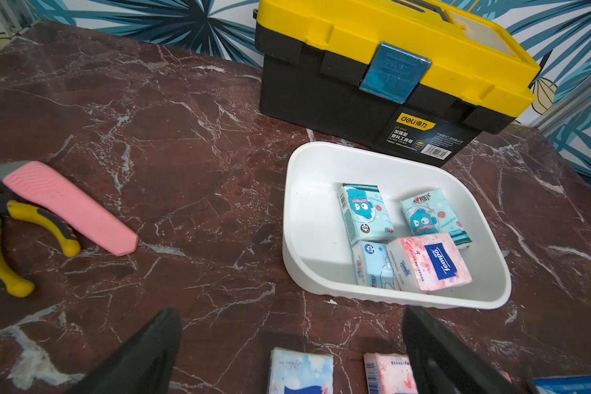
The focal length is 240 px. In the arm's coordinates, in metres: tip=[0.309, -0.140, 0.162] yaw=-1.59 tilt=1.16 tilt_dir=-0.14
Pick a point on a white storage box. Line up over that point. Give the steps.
White storage box: pixel (313, 207)
Going straight down, the gripper lands at: (245, 352)
Gap right in the picture ~ 0.070 m
Gap up in the picture ~ 0.149 m
Picture right, in the arm's axes = (cos(yaw), sin(yaw)) = (cos(-1.59), sin(-1.59)) = (-0.019, -1.000)
Picture up, in the arm's axes = (-sin(yaw), cos(yaw)) = (1.000, -0.019)
Move = gap right * picture right + gap up * picture up = 0.070 * (-0.019, -1.000) + 0.149 * (1.000, -0.019) = (0.148, -0.073) m
Goal = tip + move = (0.309, -0.140) + (0.148, -0.073) = (0.457, -0.213) m
Distance to move = sqrt(0.148**2 + (-0.073)**2) = 0.165 m
Lined up before the move (within 0.02 m)? 0.165 >= 0.02, so no
